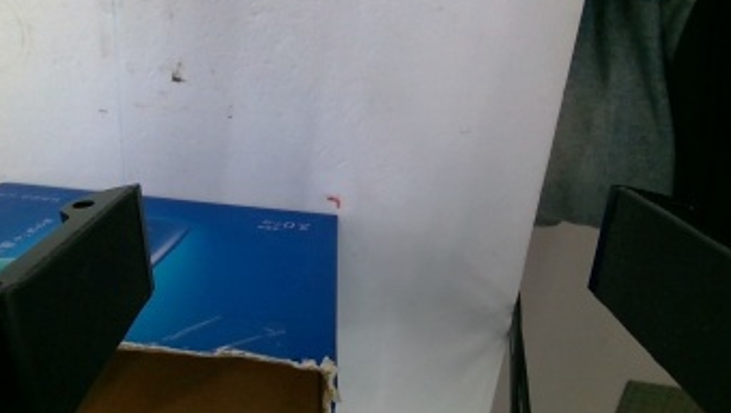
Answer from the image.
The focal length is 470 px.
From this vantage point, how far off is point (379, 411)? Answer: I'd say 40.5 cm.
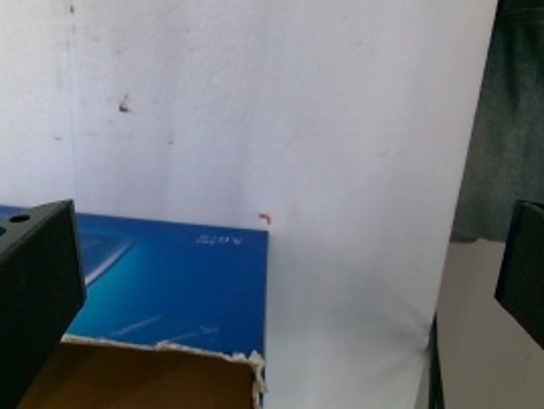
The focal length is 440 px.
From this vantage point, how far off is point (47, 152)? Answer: I'd say 33.4 cm.
